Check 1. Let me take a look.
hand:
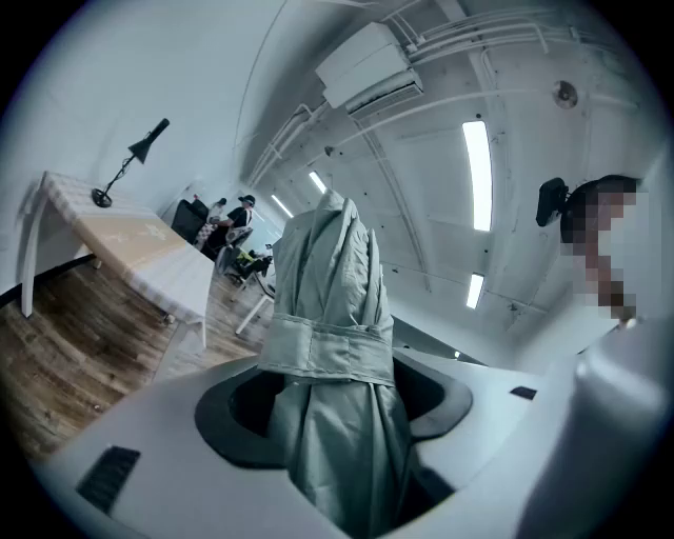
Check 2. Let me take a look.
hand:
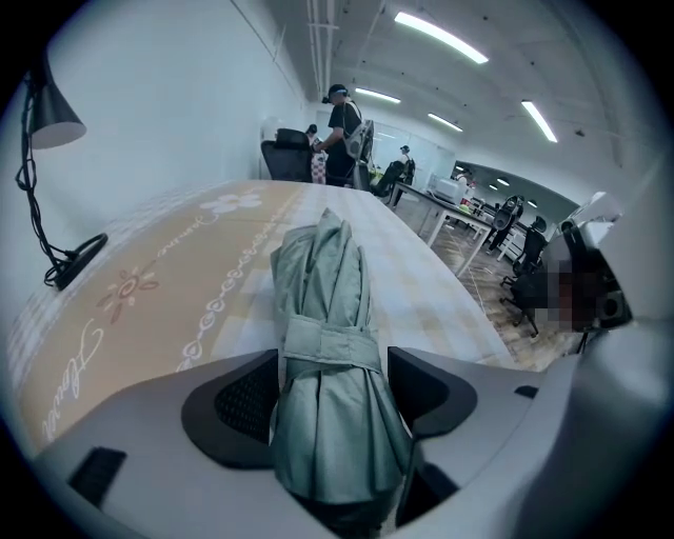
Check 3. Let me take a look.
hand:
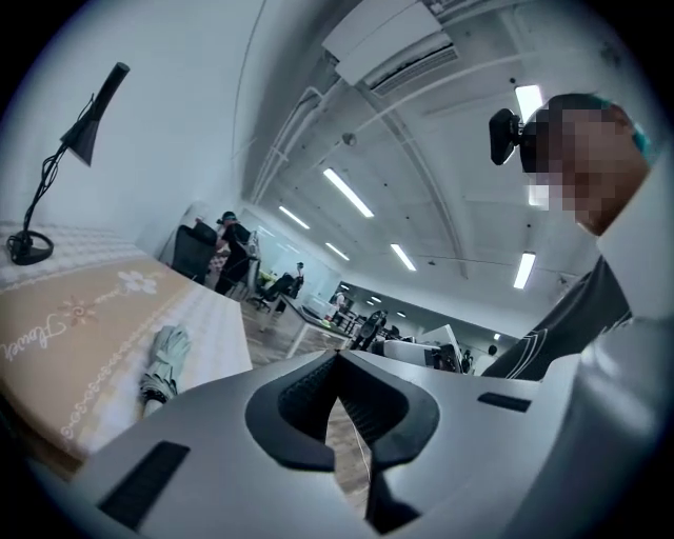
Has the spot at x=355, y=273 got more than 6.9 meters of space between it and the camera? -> No.
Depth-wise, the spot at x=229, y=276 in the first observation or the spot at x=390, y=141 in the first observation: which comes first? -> The spot at x=390, y=141 in the first observation.
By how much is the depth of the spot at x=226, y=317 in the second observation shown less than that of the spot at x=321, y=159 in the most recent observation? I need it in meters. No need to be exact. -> 2.1 meters.
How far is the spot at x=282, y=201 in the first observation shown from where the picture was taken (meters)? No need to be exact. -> 5.4 meters.
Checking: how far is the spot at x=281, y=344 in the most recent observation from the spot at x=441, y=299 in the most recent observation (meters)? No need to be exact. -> 4.2 meters.
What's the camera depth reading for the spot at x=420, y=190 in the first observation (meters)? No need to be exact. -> 2.2 meters.
